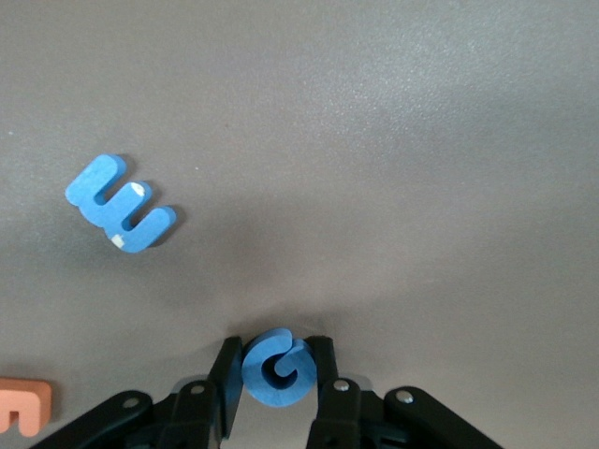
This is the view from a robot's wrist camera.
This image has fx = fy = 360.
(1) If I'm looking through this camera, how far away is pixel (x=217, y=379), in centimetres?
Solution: 12.3 cm
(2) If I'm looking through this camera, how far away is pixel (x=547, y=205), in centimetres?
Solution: 15.3 cm
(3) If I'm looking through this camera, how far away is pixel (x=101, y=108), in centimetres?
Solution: 14.0 cm
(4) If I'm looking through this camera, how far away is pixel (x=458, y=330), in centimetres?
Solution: 16.0 cm
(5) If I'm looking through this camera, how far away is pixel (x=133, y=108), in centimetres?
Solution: 14.0 cm
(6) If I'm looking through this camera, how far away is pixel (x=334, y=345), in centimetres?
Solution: 15.9 cm
